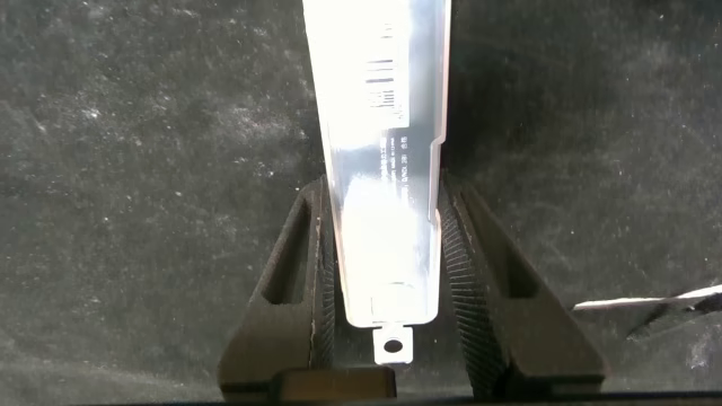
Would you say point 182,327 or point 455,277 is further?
point 182,327

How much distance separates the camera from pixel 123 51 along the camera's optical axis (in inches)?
4.00

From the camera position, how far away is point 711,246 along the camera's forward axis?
5.78 inches

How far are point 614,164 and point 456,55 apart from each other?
0.07 meters

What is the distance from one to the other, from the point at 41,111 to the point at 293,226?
8.6 cm

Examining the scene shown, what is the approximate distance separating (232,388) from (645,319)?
0.621ft

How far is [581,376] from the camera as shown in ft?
0.20

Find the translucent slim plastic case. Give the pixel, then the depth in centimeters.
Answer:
(381, 147), 10.5 centimeters

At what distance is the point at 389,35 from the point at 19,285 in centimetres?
16.8

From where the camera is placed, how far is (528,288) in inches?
3.12

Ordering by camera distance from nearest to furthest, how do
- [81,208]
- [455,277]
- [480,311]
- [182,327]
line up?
[480,311], [455,277], [81,208], [182,327]

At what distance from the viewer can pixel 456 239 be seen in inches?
3.96

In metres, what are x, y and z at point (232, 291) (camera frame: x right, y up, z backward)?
(-0.049, -0.037, -0.148)

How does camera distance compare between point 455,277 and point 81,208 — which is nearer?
point 455,277

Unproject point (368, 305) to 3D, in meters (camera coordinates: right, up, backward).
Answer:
(0.005, -0.037, -0.132)

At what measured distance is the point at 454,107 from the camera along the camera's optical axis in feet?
0.37

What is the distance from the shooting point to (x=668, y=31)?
0.10m

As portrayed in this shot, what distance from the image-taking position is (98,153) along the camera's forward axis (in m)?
0.12
